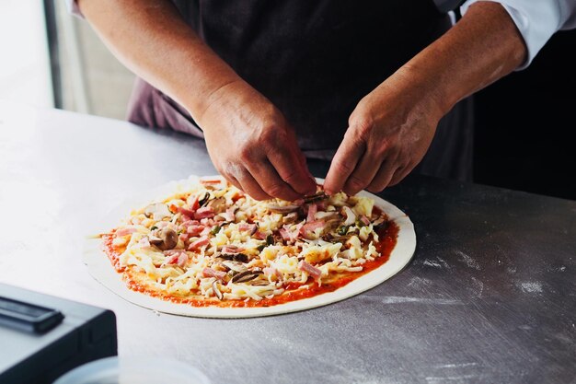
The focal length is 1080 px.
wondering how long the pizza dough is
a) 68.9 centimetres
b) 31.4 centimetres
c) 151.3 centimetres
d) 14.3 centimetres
b)
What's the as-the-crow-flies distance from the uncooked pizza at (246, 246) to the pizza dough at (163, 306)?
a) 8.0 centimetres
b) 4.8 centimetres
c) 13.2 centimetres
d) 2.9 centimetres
c)
